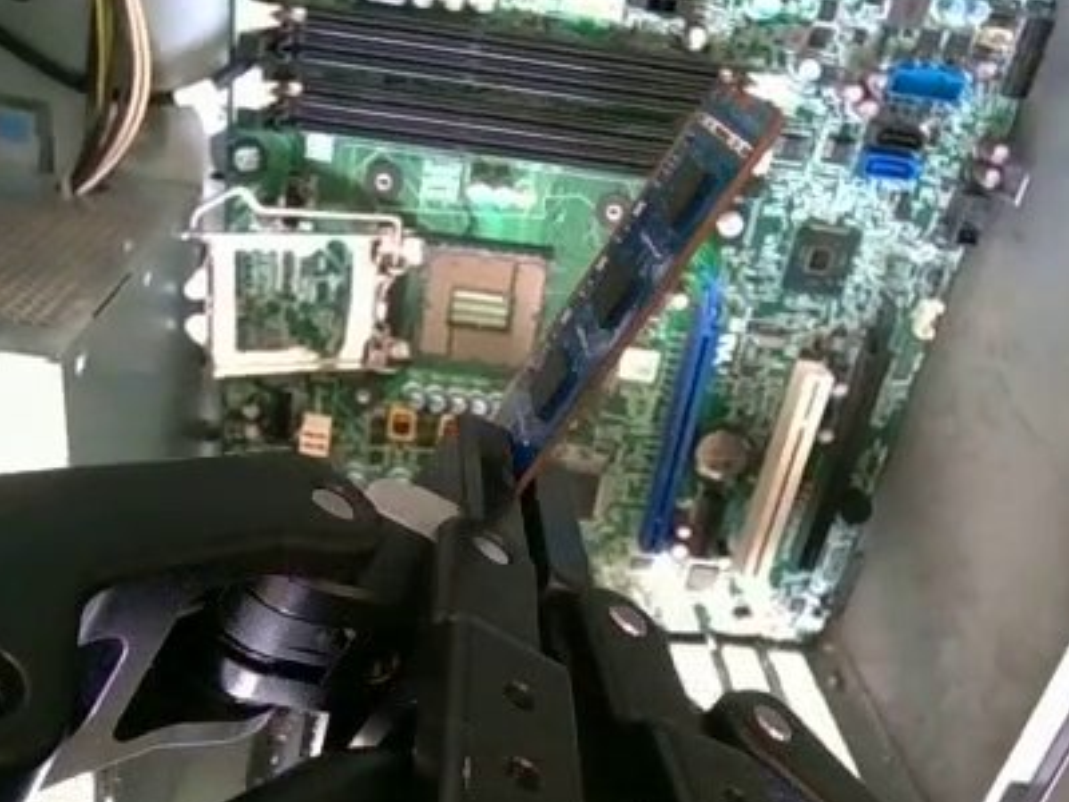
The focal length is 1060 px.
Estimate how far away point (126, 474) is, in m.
0.097
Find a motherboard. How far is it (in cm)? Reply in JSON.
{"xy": [469, 100], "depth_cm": 32.0}
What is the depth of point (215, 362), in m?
0.341
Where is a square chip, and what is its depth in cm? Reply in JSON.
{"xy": [824, 252], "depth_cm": 35.0}
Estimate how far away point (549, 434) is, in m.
0.148
